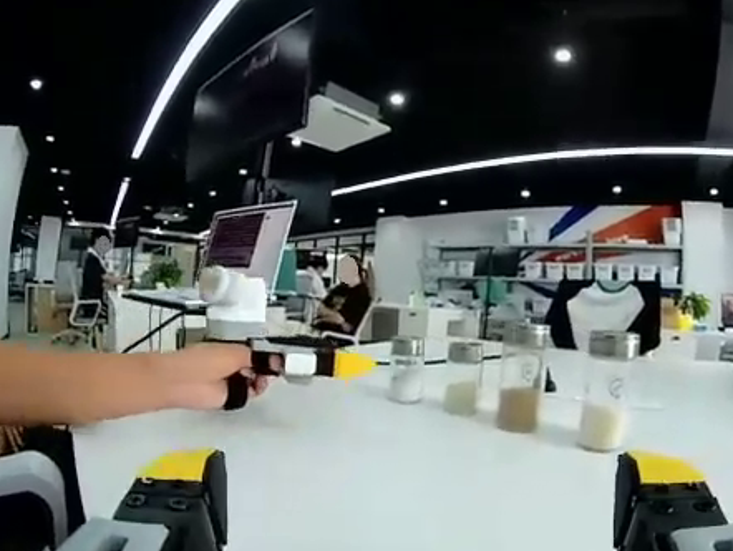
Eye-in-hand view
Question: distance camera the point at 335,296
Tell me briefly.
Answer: Looking through the camera, the point at 335,296 is about 292.1 centimeters away.

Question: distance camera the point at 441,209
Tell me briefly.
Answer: Looking through the camera, the point at 441,209 is about 593.1 centimeters away.

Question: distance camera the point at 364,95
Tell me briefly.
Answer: Looking through the camera, the point at 364,95 is about 341.6 centimeters away.

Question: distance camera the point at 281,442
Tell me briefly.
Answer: Looking through the camera, the point at 281,442 is about 30.0 centimeters away.

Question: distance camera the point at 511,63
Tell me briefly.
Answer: Looking through the camera, the point at 511,63 is about 250.7 centimeters away.

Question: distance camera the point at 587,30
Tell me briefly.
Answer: Looking through the camera, the point at 587,30 is about 177.8 centimeters away.

